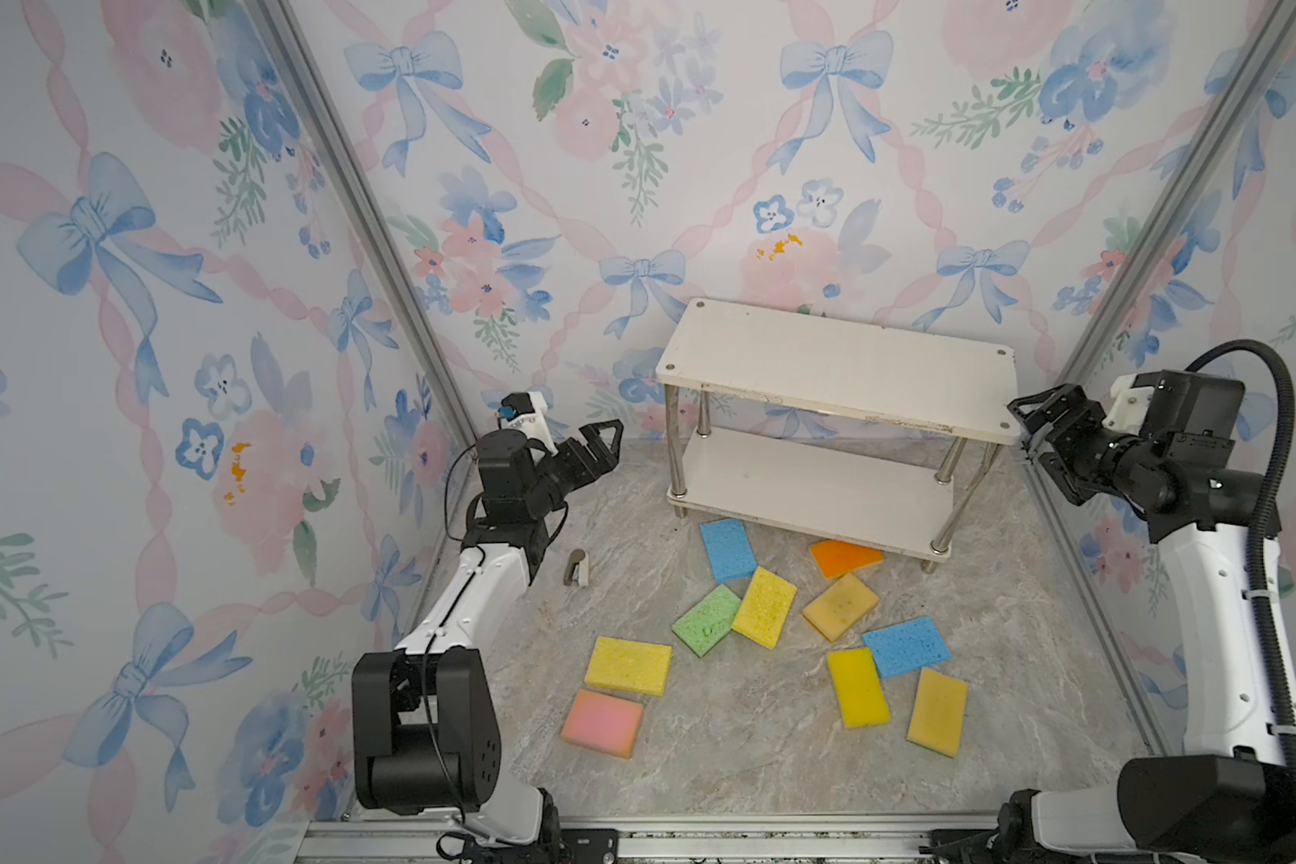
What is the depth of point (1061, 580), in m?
1.033
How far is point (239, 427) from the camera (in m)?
0.646
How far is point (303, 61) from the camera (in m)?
0.730
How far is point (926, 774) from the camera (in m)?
0.826
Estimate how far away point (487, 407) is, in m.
1.194
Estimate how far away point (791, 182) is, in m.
0.876
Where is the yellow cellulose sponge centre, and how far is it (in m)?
(761, 614), 0.957 m
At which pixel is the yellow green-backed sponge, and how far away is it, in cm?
(937, 724), 85.3 cm
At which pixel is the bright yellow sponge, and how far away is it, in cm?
(858, 677), 90.9 cm
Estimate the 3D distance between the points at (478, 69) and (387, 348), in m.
0.442
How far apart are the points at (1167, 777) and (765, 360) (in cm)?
64.4
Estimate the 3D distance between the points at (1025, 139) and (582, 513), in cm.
91.9
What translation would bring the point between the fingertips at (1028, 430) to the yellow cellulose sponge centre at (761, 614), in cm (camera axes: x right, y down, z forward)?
-31.8, 27.1, 22.0
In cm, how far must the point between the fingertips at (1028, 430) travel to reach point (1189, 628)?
33.0
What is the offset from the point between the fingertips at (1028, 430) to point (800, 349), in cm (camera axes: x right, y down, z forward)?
-26.6, -13.8, 14.0
